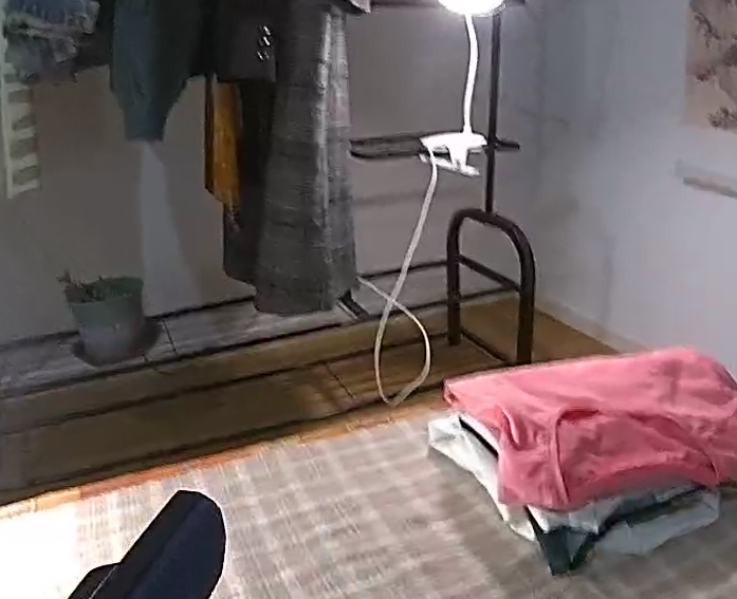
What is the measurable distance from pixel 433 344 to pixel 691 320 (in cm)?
62.8

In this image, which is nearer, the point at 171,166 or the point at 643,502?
the point at 643,502

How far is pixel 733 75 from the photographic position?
108.2 cm

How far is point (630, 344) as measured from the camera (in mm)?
1535

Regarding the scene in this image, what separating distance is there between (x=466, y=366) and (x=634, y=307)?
1.440 feet

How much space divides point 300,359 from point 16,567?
1.08 metres

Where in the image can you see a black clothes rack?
(499,72)

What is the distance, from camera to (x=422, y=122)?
162.2 cm

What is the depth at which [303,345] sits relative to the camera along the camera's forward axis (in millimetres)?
1616

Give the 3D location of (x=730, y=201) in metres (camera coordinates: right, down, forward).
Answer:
(0.724, -0.207, 1.167)

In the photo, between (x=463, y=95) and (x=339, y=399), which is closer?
(x=339, y=399)

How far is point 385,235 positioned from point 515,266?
416mm

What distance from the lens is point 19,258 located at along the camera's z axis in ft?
4.40

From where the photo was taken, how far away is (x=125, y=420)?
1.31 m

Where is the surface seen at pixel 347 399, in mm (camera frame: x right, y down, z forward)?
(-48, 214, 1395)

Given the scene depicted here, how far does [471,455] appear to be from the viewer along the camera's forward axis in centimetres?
58.1

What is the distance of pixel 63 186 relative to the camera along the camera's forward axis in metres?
1.35

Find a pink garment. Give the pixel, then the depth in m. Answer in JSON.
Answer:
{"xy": [611, 422], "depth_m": 0.550}
